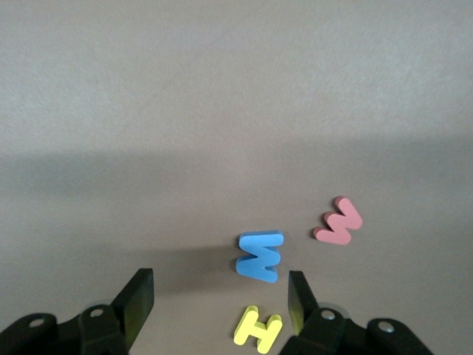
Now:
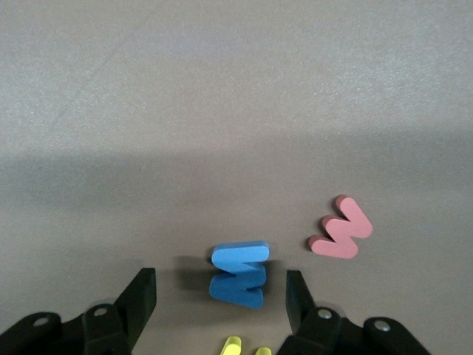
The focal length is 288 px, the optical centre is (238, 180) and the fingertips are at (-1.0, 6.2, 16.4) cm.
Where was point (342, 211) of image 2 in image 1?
[340, 208]
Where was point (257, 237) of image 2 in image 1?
[274, 227]
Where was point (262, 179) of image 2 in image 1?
[274, 180]
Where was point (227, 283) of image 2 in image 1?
[250, 262]
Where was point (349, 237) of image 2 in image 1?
[345, 228]
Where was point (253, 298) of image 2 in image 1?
[269, 274]
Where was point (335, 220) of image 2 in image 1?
[334, 215]
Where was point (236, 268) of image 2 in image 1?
[257, 251]
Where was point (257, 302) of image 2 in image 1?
[272, 278]
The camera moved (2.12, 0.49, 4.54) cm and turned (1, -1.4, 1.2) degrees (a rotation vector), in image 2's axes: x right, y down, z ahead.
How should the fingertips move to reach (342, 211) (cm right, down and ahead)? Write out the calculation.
Same point in image 1: (340, 208)
Lens distortion: small
Corrected for the turn = (340, 208) rotated by (-1, 1.4, -1.2) degrees = (349, 211)
Shift in x = 349 − 342 = 7 px, too small to triangulate
Depth ≈ 15.4 cm
Right of the camera = (x − centre x) × depth ÷ focal length = (342 − 238) × 15.4 ÷ 288 = 5.6 cm
Down from the camera = (y − centre y) × depth ÷ focal length = (211 − 180) × 15.4 ÷ 288 = 1.7 cm
Offset = (right, down, depth) − fingertips = (5.6, 1.7, 15.4) − (-1.0, 6.2, 16.4) = (6.6, -4.5, -1.0) cm
Between the fingers? no
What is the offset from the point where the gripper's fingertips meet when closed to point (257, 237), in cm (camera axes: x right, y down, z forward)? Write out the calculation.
Same point in image 1: (274, 227)
Lens distortion: small
Corrected for the turn = (274, 227) rotated by (-1, 1.4, -1.2) degrees = (282, 232)
Shift in x = 282 − 257 = 25 px
Pixels from centre = 282 − 238 = 44 px
Depth = (focal length × move right − pixels from centre × move ahead) ÷ shift = (288 × 2.12 − 44 × 4.54) ÷ 25 = (610.56 − 199.76) ÷ 25 = 410.8 ÷ 25 = 16.4 cm
Right of the camera = (x − centre x) × depth ÷ focal length = (257 − 238) × 16.4 ÷ 288 = 1.1 cm
Down from the camera = (y − centre y) × depth ÷ focal length = (237 − 180) × 16.4 ÷ 288 = 3.2 cm
Offset = (right, down, depth) − fingertips = (1.1, 3.2, 16.4) − (-1.0, 6.2, 16.4) = (2.1, -3.0, 0.0) cm
Between the fingers? no
